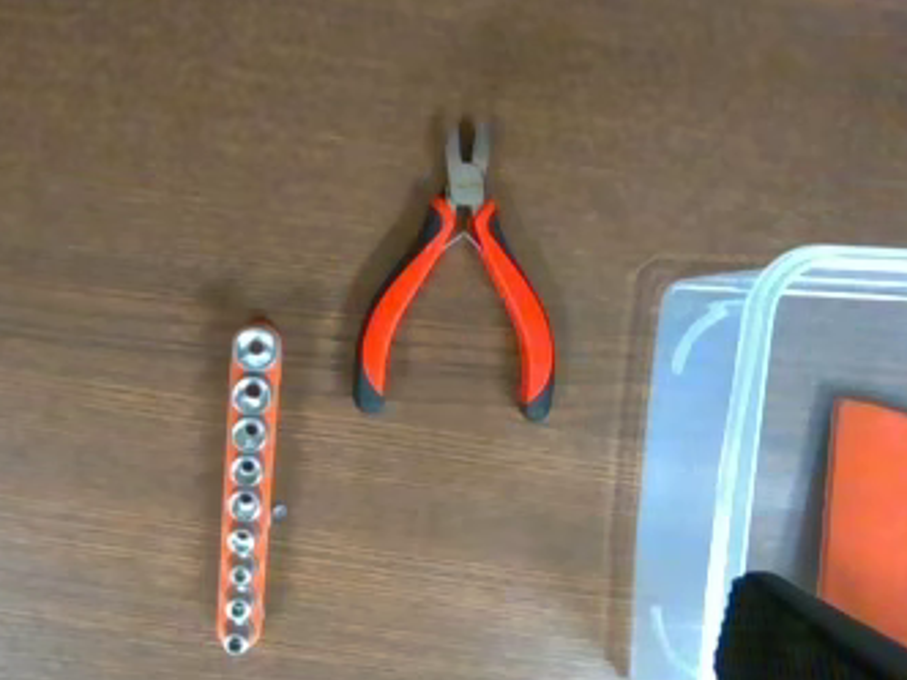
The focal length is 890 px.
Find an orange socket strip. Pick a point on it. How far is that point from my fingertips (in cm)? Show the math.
Where the fingertips would meet: pixel (324, 624), depth ≈ 9.5 cm
Orange socket strip: pixel (255, 367), depth ≈ 31.5 cm
Forward = object depth − fingertip depth = 31.5 − 9.5 = 22.0 cm
Right of the fingertips ≈ -2.6 cm
Down from the fingertips ≈ -1.4 cm
Total distance = √(forward² + right² + down²) = √(22.0² + (-2.6)² + (-1.4)²) = 22.2 cm
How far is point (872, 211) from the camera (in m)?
0.334
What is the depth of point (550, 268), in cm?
33.4
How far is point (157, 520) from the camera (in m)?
0.336
